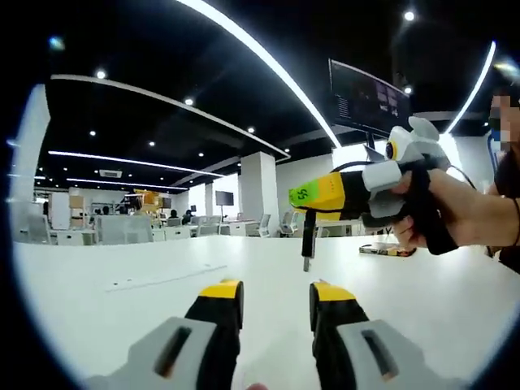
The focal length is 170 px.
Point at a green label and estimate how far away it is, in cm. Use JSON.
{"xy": [302, 194], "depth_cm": 14.7}
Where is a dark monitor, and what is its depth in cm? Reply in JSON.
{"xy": [370, 97], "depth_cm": 62.4}
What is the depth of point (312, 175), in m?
5.20
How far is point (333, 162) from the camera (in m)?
4.71
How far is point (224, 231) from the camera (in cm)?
289.3
